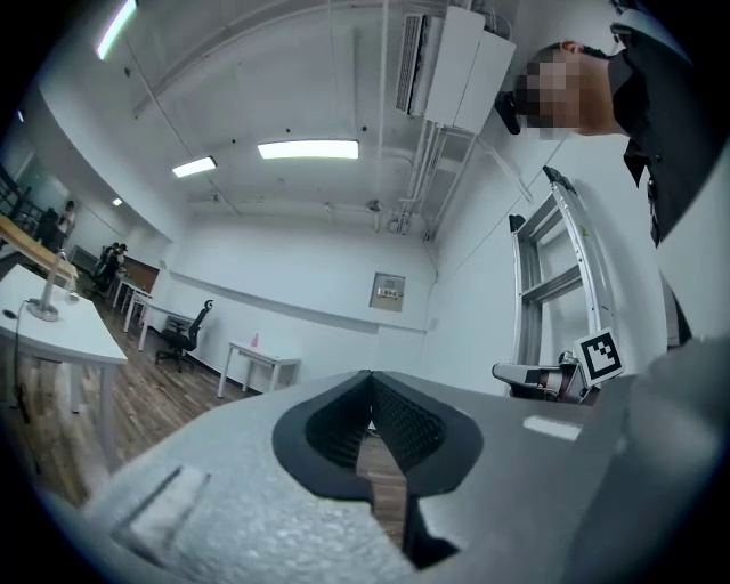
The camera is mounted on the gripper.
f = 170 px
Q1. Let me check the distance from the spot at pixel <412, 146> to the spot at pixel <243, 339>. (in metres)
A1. 3.53 meters

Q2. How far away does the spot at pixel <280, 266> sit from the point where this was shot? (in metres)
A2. 2.55 meters

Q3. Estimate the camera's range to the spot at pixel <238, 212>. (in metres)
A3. 2.94 meters

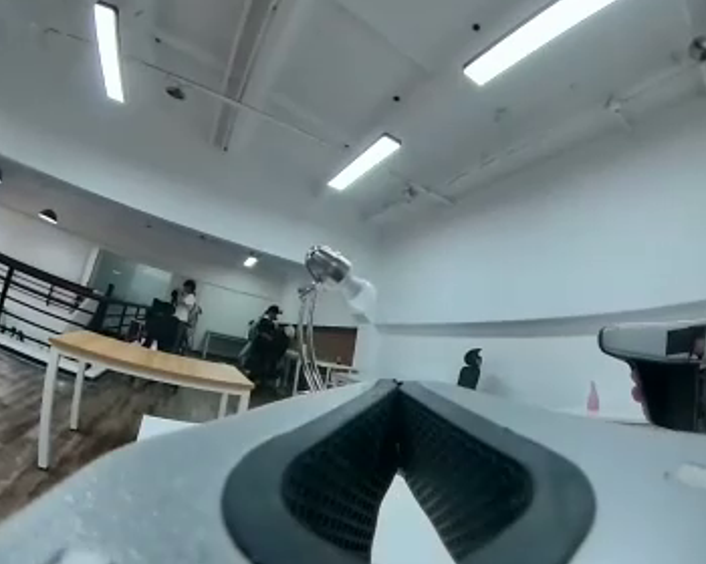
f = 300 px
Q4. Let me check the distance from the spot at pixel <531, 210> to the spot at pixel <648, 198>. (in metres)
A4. 1.08 meters

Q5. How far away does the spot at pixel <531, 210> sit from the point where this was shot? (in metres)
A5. 2.55 meters

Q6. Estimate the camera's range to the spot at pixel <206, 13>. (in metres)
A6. 1.99 meters

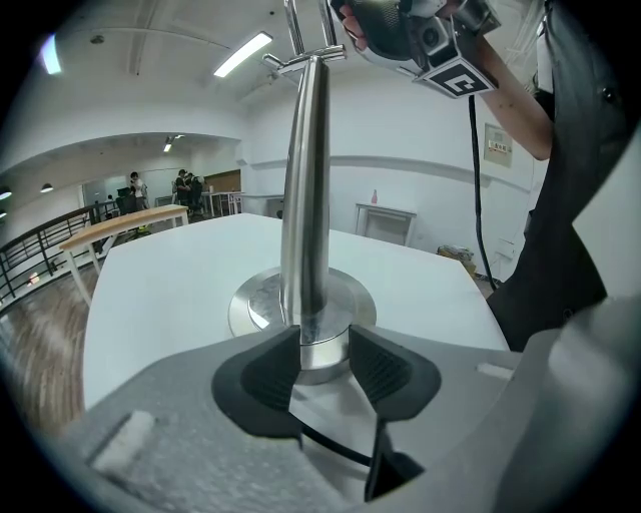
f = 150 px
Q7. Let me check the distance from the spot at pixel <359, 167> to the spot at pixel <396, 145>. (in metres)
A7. 0.66 meters

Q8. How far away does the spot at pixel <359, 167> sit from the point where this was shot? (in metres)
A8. 2.20 meters

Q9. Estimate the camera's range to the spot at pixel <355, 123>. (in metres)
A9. 1.89 meters

